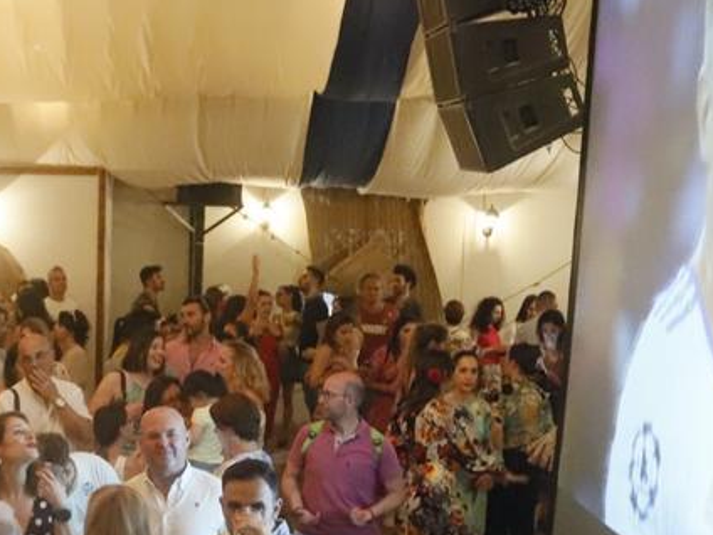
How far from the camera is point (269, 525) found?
3255 mm

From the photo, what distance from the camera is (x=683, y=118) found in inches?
104

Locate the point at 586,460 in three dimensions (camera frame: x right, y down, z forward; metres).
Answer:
(0.53, 0.46, 3.17)

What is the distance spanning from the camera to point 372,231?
526 inches

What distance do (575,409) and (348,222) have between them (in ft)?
33.3

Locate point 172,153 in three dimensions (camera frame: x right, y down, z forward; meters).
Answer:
(-1.42, -0.88, 9.80)

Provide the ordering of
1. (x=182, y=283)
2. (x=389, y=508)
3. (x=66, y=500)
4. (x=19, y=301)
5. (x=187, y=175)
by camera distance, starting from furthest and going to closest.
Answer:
(x=182, y=283) → (x=187, y=175) → (x=19, y=301) → (x=389, y=508) → (x=66, y=500)

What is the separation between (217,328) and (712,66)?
6.92 meters

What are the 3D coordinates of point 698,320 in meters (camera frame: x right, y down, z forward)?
(0.61, 0.10, 2.49)

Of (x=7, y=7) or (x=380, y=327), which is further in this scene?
(x=380, y=327)

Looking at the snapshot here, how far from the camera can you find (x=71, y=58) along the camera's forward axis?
620 centimetres

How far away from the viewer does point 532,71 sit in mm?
4012

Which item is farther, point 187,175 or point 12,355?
point 187,175

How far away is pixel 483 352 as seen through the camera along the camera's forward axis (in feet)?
21.7

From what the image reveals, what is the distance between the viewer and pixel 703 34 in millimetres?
2570

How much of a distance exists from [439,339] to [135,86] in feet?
6.52

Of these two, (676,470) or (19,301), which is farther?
(19,301)

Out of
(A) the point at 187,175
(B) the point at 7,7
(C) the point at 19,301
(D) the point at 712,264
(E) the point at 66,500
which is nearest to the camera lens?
(D) the point at 712,264

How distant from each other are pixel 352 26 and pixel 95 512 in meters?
3.52

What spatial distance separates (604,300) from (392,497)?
80.8 inches

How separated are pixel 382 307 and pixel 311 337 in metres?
0.60

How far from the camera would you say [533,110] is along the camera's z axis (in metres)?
4.01

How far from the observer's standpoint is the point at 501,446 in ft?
18.2
